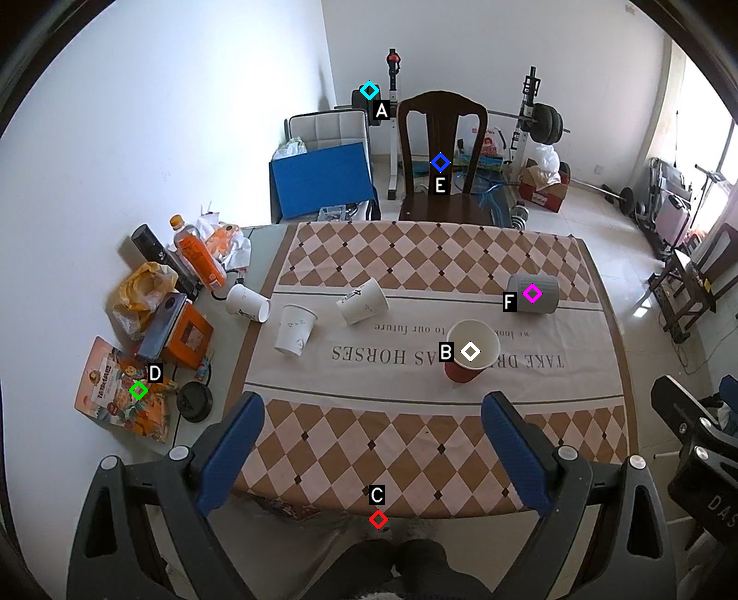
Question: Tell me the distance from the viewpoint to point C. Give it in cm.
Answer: 88.5

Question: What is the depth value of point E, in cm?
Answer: 121.4

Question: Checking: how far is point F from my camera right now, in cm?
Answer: 51.7

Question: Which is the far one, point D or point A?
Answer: point A

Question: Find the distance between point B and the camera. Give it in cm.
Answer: 46.0

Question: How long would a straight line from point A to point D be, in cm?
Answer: 202.8

